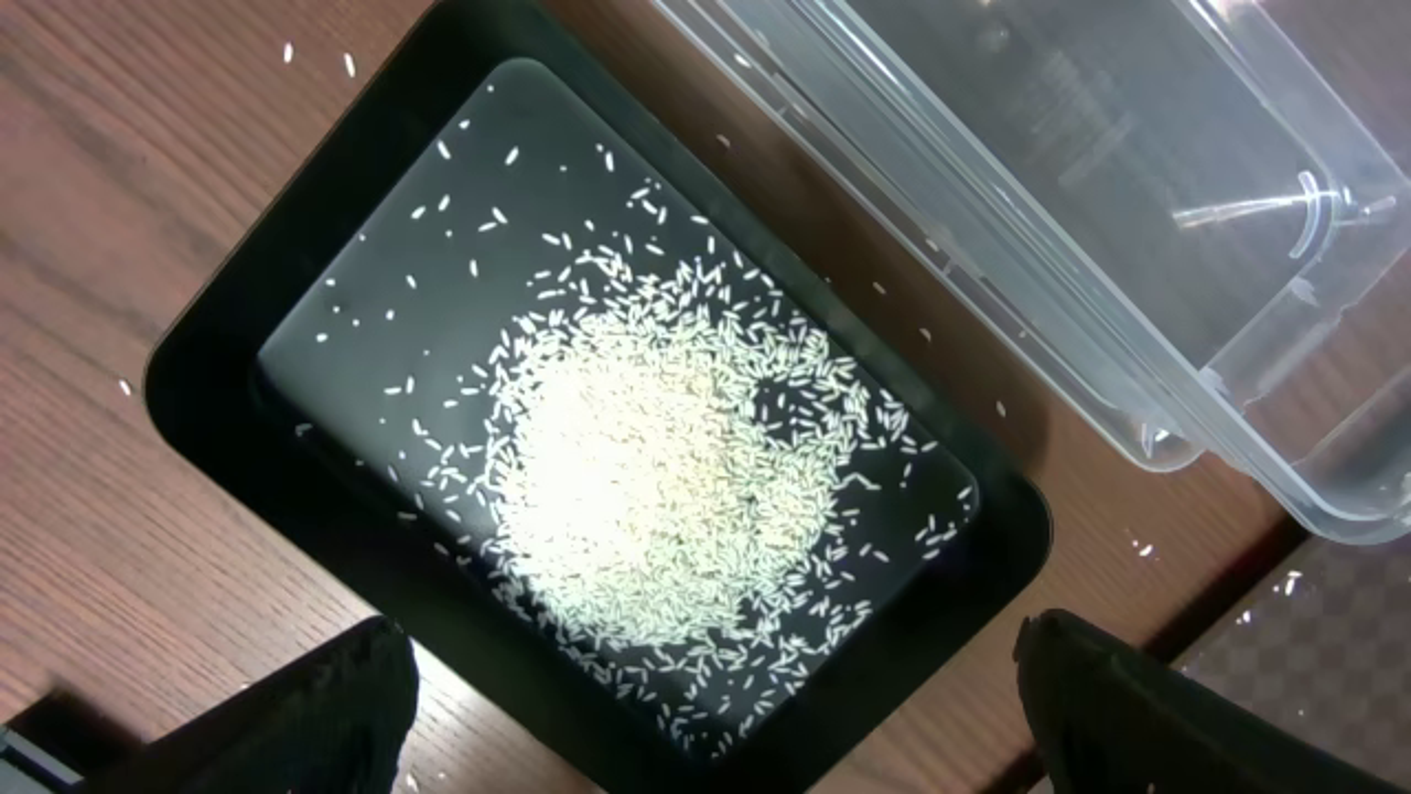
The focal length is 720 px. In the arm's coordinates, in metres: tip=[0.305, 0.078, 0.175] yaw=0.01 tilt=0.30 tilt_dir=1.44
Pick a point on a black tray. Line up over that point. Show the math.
Black tray: pixel (223, 417)
Going straight down, the gripper lands at: (688, 412)
Offset right in the picture ≈ -0.170 m
Offset up in the picture ≈ 0.000 m
Picture right, in the arm's axes = (cos(yaw), sin(yaw)) = (cos(0.01), sin(0.01)) = (1.000, 0.010)
Picture up, in the arm's axes = (-sin(yaw), cos(yaw)) = (-0.010, 1.000)
Move = offset right × picture right + offset up × picture up = -0.170 × (1.000, 0.010) + 0.000 × (-0.010, 1.000) = (-0.170, -0.002) m
Goal = tip + move = (0.305, 0.078) + (-0.170, -0.002) = (0.135, 0.076) m
Distance to move = √((-0.170)² + (-0.002)²) = 0.170 m
Lined up to begin with (within 0.02 m)? 0.170 ≥ 0.02, so no
